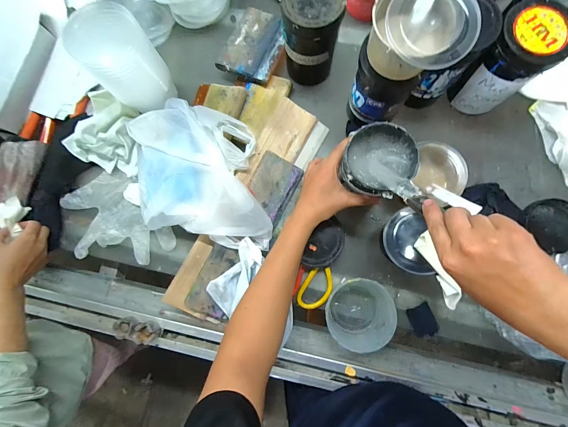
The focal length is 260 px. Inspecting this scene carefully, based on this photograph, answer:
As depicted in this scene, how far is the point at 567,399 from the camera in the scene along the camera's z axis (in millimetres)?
471

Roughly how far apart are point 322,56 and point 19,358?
2.273 ft

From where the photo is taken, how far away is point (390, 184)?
1.287 ft

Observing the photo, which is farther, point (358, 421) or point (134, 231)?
point (134, 231)

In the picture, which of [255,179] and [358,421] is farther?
[255,179]

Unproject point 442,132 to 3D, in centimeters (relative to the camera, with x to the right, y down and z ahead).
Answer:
(34.4, -17.5, 57.4)

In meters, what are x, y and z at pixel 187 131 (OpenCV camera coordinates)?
(-0.182, -0.153, 0.498)

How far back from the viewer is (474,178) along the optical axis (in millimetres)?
554

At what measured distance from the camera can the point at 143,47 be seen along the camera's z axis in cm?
46.5

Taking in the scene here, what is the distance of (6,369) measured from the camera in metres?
0.367

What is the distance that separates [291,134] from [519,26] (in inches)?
15.61

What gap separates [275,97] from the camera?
0.572 metres

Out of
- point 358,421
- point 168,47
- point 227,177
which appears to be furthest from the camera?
point 168,47

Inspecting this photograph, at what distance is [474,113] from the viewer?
0.545 m

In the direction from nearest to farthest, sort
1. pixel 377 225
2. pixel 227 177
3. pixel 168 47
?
pixel 227 177 → pixel 377 225 → pixel 168 47

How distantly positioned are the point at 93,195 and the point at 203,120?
0.300 m

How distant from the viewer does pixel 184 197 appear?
0.482m

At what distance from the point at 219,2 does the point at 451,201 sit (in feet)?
2.148

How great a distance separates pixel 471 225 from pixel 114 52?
572 mm

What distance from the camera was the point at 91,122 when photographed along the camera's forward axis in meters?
0.511

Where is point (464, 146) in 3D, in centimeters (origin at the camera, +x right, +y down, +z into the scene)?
(38.6, -14.2, 56.7)

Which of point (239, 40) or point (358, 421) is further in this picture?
point (239, 40)

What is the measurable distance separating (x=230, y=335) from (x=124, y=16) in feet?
1.713
